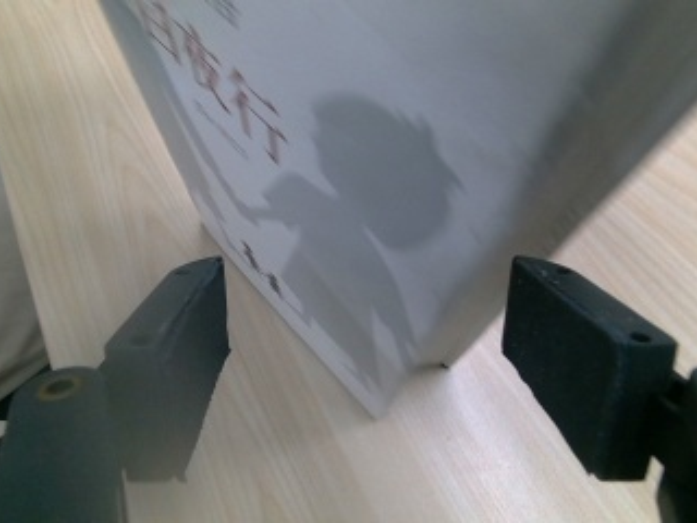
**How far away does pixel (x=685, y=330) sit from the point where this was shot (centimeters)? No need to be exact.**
25 centimetres

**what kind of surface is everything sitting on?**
It's a light surface with a wood-grain look.

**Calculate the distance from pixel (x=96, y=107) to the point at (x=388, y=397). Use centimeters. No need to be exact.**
26 centimetres

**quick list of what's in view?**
Pale box-like item with a printed figure, dark gripper jaws, wood-grain surface

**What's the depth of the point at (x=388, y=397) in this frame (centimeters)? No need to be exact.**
20 centimetres

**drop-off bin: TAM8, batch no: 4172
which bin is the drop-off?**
The drop-off bin is TAM8.

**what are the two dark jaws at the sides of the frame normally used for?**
They're used to grip and hold objects.

